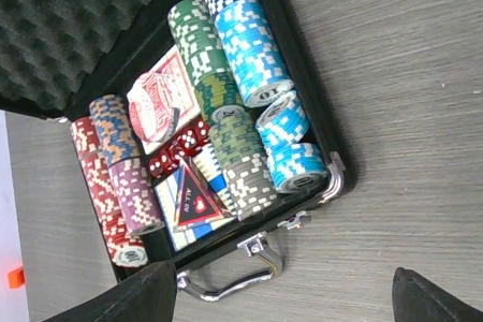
Ignoring sideways offset, the case handle @ x=258, y=248 is ahead of the fingertips along the approach axis by 13.3 centimetres.
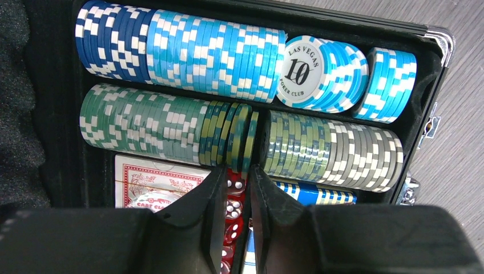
Ignoring sideways offset, the silver latch @ x=434, y=120 is ahead of the fingertips along the approach axis by 1.5 centimetres.
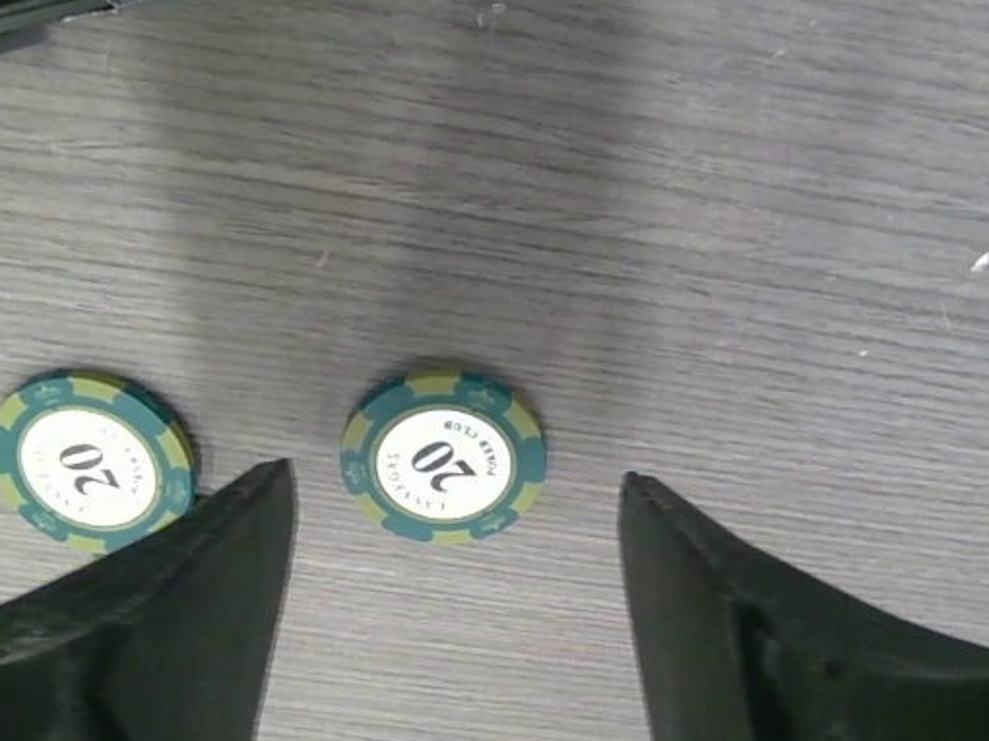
Ignoring sideways offset, the chip @ x=443, y=458 is ahead of the fingertips along the approach axis by 1.3 centimetres.
